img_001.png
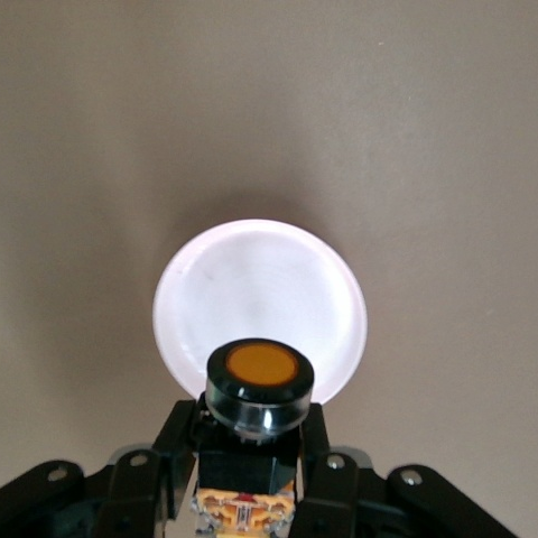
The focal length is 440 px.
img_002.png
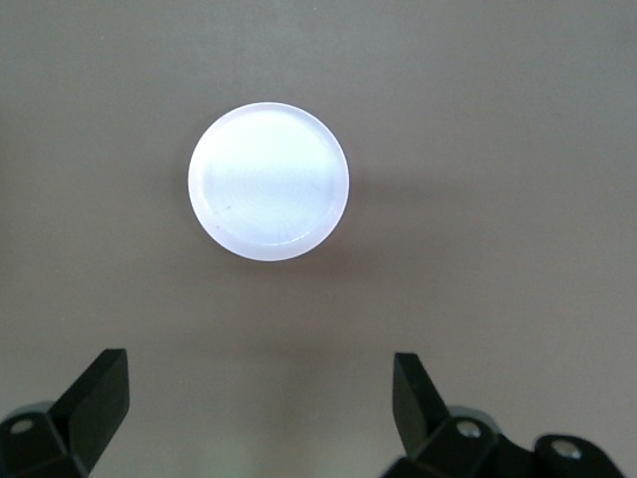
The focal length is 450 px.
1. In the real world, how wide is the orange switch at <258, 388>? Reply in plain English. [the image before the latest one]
Somewhere near 33mm.
